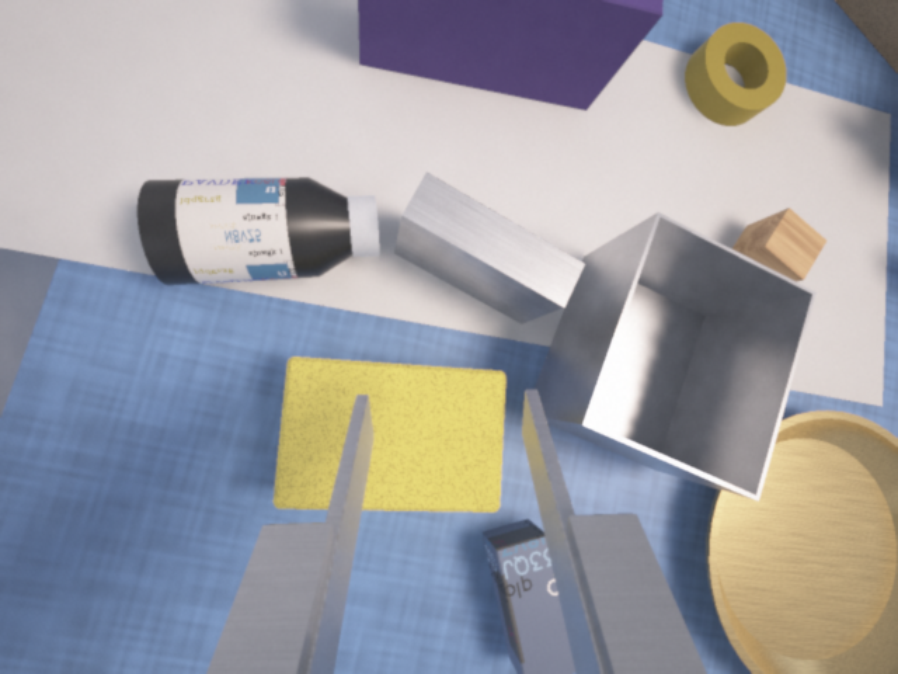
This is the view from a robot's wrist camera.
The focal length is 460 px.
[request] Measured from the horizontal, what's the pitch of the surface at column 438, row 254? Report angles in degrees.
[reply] approx. 90 deg
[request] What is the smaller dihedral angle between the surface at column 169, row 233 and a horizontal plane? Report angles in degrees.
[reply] approx. 19 deg
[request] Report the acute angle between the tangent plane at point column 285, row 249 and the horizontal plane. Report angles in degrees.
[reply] approx. 40 deg
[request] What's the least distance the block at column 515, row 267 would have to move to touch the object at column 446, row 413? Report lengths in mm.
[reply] approx. 36 mm
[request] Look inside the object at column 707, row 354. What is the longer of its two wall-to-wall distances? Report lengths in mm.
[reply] approx. 99 mm
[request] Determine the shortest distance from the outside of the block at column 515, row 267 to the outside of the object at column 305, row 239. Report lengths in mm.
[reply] approx. 9 mm
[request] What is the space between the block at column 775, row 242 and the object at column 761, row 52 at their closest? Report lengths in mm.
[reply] approx. 68 mm
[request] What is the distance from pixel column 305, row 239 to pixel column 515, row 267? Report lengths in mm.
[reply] approx. 95 mm
